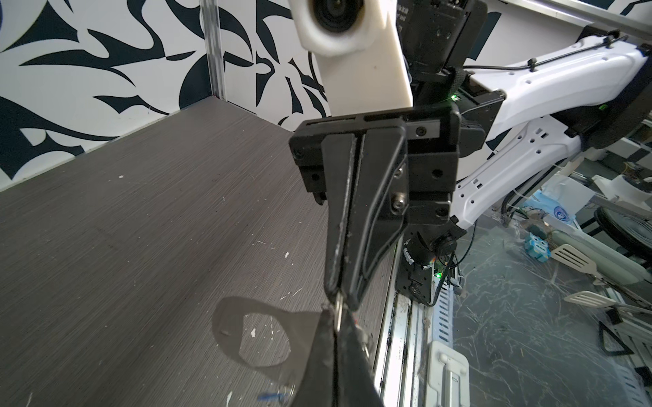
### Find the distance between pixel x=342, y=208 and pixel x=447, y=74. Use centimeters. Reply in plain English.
About 16.1 centimeters.

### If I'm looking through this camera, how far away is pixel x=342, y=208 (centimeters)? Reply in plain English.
I'd estimate 10.3 centimeters.

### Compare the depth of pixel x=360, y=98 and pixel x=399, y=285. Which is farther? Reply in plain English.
That would be pixel x=399, y=285.

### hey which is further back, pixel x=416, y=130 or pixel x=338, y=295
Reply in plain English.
Pixel x=416, y=130 is farther.

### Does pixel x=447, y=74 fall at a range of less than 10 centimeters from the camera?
no

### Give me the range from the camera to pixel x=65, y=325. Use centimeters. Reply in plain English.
The depth is 30.8 centimeters.

